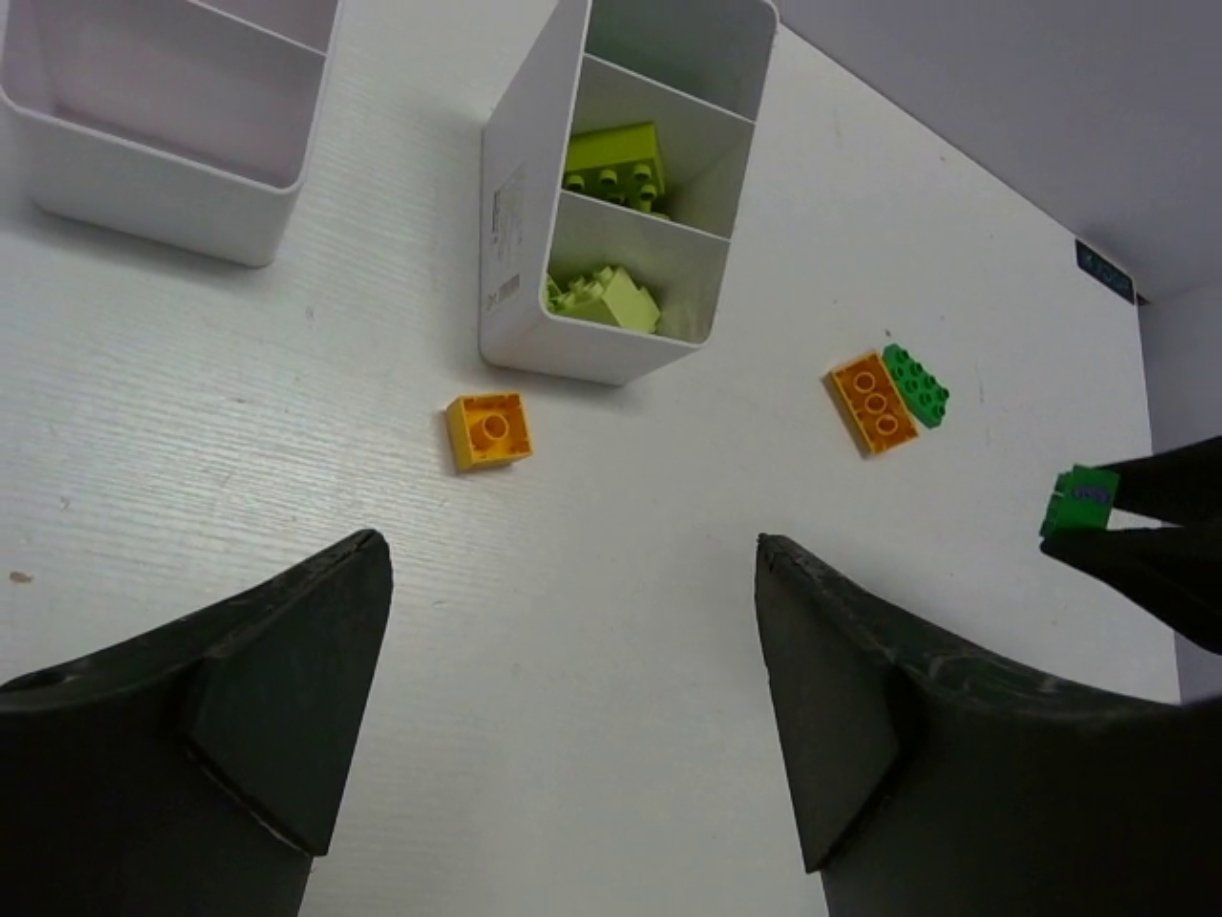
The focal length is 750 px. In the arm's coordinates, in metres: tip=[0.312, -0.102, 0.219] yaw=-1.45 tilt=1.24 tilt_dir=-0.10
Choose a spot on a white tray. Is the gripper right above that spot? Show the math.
White tray: pixel (163, 113)
Going straight down, the gripper lands at: (326, 621)
Error right in the picture ≈ -0.094 m
Error up in the picture ≈ 0.199 m
Picture right, in the arm's axes = (cos(yaw), sin(yaw)) = (cos(-1.45), sin(-1.45)) = (0.121, -0.993)
Picture up, in the arm's axes = (-sin(yaw), cos(yaw)) = (0.993, 0.121)
Move = error right × picture right + error up × picture up = -0.094 × (0.121, -0.993) + 0.199 × (0.993, 0.121) = (0.186, 0.117) m
Goal = tip + move = (0.312, -0.102) + (0.186, 0.117) = (0.498, 0.015) m
Length of the move = √(0.186² + 0.117²) = 0.220 m
Lined up (within 0.02 m)? 0.220 ≥ 0.02, so no
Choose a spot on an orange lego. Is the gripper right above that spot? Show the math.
Orange lego: pixel (867, 390)
Going straight down, the gripper lands at: (326, 621)
Error right in the picture ≈ 0.322 m
Error up in the picture ≈ 0.164 m
Picture right, in the arm's axes = (cos(yaw), sin(yaw)) = (cos(-1.45), sin(-1.45)) = (0.121, -0.993)
Picture up, in the arm's axes = (-sin(yaw), cos(yaw)) = (0.993, 0.121)
Move = error right × picture right + error up × picture up = 0.322 × (0.121, -0.993) + 0.164 × (0.993, 0.121) = (0.202, -0.300) m
Goal = tip + move = (0.312, -0.102) + (0.202, -0.300) = (0.514, -0.402) m
Length of the move = √(0.202² + (-0.300)²) = 0.362 m
Lined up (within 0.02 m)? 0.362 ≥ 0.02, so no
